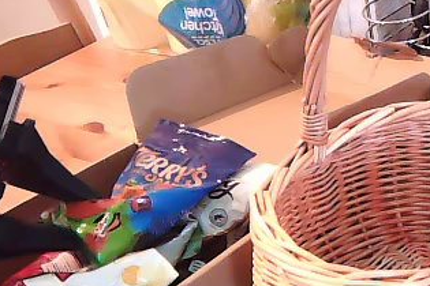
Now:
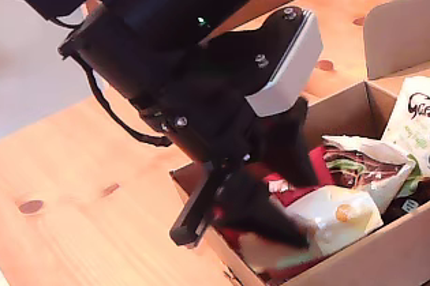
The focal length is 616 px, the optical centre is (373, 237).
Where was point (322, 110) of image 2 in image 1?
[92, 176]
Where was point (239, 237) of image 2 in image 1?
out of view
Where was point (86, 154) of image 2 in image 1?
out of view
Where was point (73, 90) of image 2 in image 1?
out of view
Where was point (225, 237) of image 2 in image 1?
out of view
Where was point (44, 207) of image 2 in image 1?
out of view
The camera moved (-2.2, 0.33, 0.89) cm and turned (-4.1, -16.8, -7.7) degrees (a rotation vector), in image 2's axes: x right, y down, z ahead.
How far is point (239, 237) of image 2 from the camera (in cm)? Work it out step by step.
Same point in image 1: out of view, so can't triangulate
Estimated depth ≈ 44.3 cm
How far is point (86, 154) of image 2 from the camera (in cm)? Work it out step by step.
Same point in image 1: out of view, so can't triangulate
Estimated depth ≈ 72.0 cm
